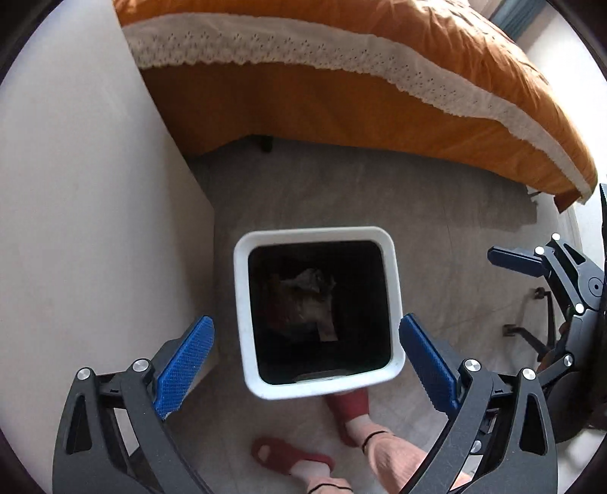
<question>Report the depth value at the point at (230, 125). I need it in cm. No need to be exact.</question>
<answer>42 cm</answer>
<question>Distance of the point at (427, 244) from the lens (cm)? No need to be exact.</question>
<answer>63 cm</answer>
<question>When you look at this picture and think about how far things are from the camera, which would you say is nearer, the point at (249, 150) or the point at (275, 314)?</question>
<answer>the point at (275, 314)</answer>
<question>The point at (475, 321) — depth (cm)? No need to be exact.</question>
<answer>60 cm</answer>
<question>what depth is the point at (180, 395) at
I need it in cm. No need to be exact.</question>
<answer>7 cm</answer>
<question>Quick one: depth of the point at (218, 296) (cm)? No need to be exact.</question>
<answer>52 cm</answer>
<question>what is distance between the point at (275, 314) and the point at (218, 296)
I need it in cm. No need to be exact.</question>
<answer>15 cm</answer>
